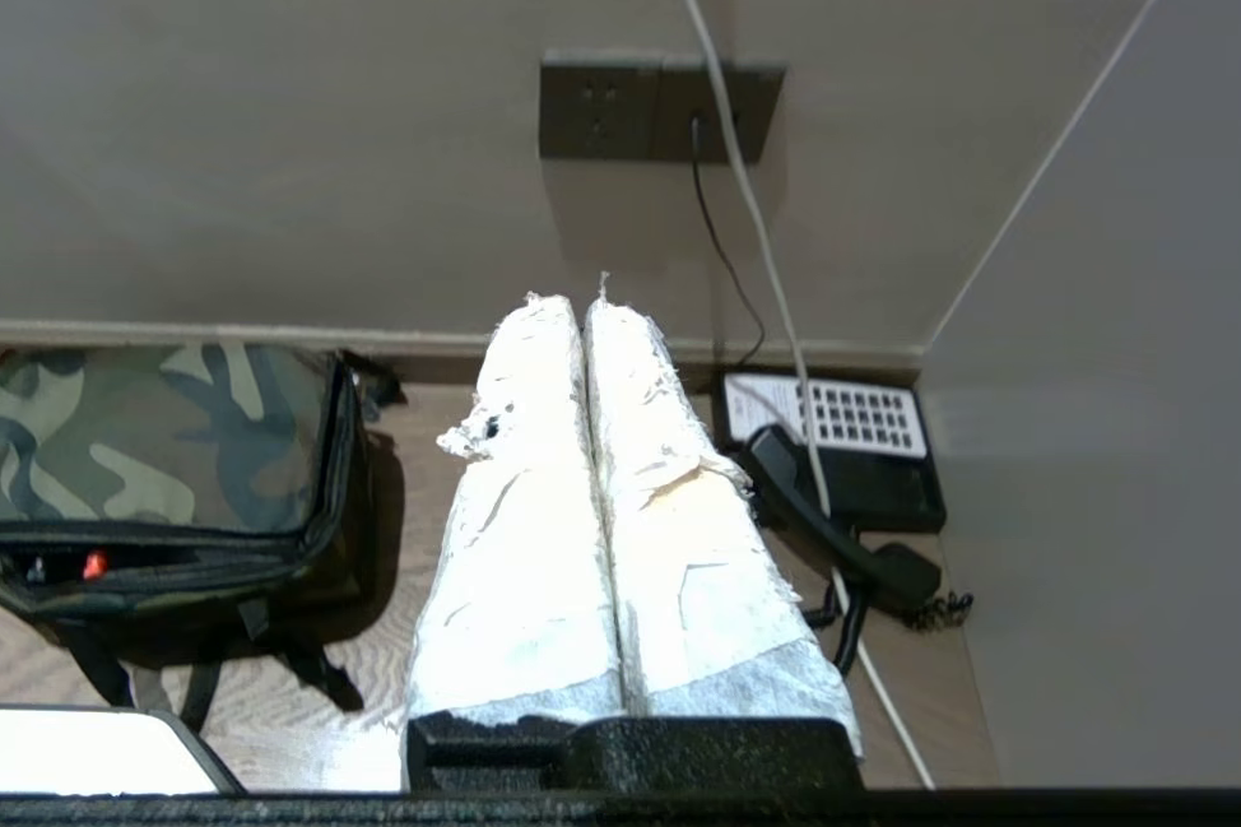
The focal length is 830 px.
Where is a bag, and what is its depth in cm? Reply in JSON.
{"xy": [156, 495], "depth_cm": 67.4}
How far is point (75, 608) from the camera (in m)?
0.657
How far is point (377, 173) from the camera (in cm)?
70.8
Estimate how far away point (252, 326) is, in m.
0.889
